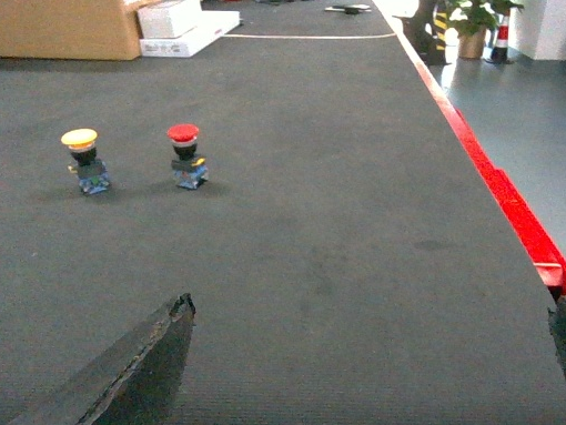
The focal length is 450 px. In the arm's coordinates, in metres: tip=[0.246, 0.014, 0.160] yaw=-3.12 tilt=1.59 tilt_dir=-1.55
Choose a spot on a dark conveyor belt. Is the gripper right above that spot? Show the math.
Dark conveyor belt: pixel (372, 300)
Spot straight below the gripper: below the image
Error right in the image ~ 0.028 m
Error up in the image ~ 0.243 m
Image right, in the arm's axes = (cos(yaw), sin(yaw)) = (cos(-3.12), sin(-3.12)) = (-1.000, -0.022)
Image up, in the arm's axes = (-sin(yaw), cos(yaw)) = (0.022, -1.000)
Move = error right * image right + error up * image up = 0.028 * (-1.000, -0.022) + 0.243 * (0.022, -1.000) = (-0.023, -0.244) m
Goal = tip + move = (0.246, 0.014) + (-0.023, -0.244) = (0.223, -0.230) m
Distance to move = sqrt((-0.023)**2 + (-0.244)**2) = 0.245 m
Lined up (within 0.02 m)? 0.245 >= 0.02, so no
